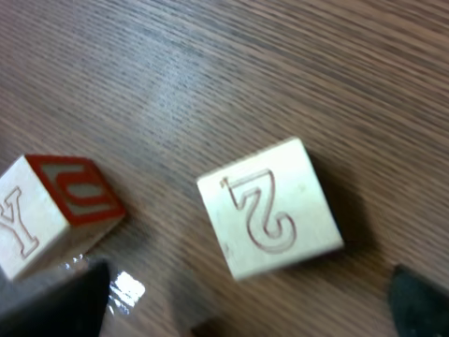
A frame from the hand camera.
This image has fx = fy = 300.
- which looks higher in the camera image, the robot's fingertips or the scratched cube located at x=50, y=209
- the scratched cube located at x=50, y=209
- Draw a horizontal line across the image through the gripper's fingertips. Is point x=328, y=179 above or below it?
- above
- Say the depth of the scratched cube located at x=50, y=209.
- 3.7 inches
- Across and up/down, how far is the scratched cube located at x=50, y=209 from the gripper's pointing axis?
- 2.4 inches to the left / 0.8 inches up
